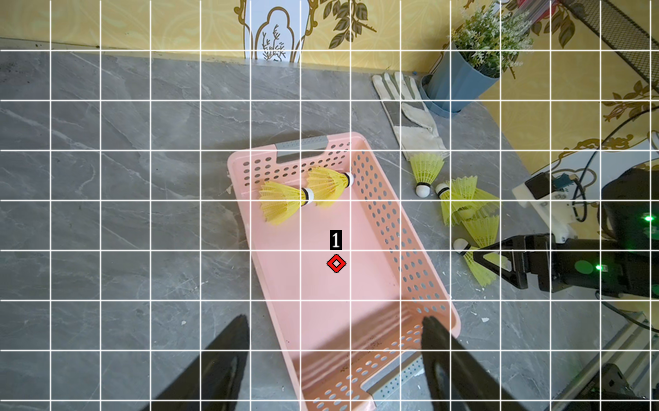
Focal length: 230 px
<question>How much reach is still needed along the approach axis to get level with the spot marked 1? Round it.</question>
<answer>about 8 inches</answer>
